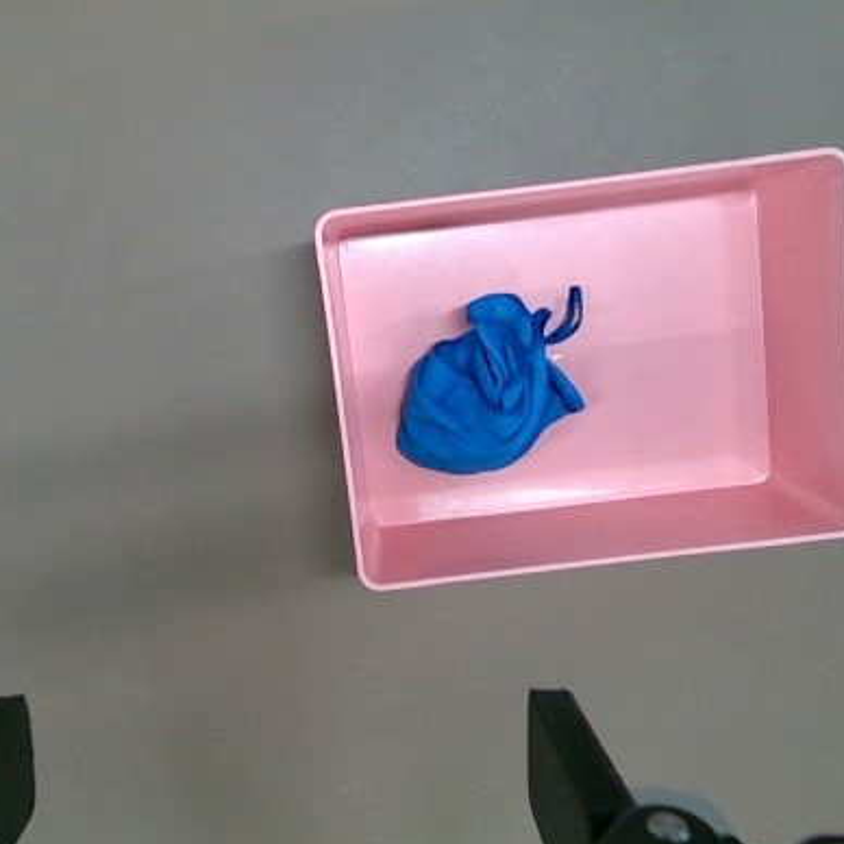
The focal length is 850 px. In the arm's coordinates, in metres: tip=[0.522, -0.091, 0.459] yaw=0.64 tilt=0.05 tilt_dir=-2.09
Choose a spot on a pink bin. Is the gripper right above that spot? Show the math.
Pink bin: pixel (344, 418)
Going straight down, the gripper lands at: (339, 415)
Offset right in the picture: about 0.003 m
Offset up in the picture: about -0.003 m
Picture right, in the arm's axes = (cos(yaw), sin(yaw)) = (cos(0.64), sin(0.64)) = (0.802, 0.597)
Picture up, in the arm's axes = (-sin(yaw), cos(yaw)) = (-0.597, 0.802)
Move = offset right * picture right + offset up * picture up = 0.003 * (0.802, 0.597) + (-0.003) * (-0.597, 0.802) = (0.004, -0.001) m
New position = tip + move = (0.522, -0.091) + (0.004, -0.001) = (0.526, -0.092) m
Distance to move = sqrt(0.004^2 + (-0.001)^2) = 0.004 m
Lined up (within 0.02 m)? 0.004 < 0.02, so yes
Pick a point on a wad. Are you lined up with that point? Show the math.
Wad: pixel (483, 390)
Going straight down, the gripper lands at: (339, 415)
Offset right in the picture: about 0.097 m
Offset up in the picture: about 0.009 m
Picture right, in the arm's axes = (cos(yaw), sin(yaw)) = (cos(0.64), sin(0.64)) = (0.802, 0.597)
Picture up, in the arm's axes = (-sin(yaw), cos(yaw)) = (-0.597, 0.802)
Move = offset right * picture right + offset up * picture up = 0.097 * (0.802, 0.597) + 0.009 * (-0.597, 0.802) = (0.072, 0.065) m
New position = tip + move = (0.522, -0.091) + (0.072, 0.065) = (0.594, -0.026) m
Distance to move = sqrt(0.072^2 + 0.065^2) = 0.097 m
Lined up (within 0.02 m)? 0.097 >= 0.02, so no
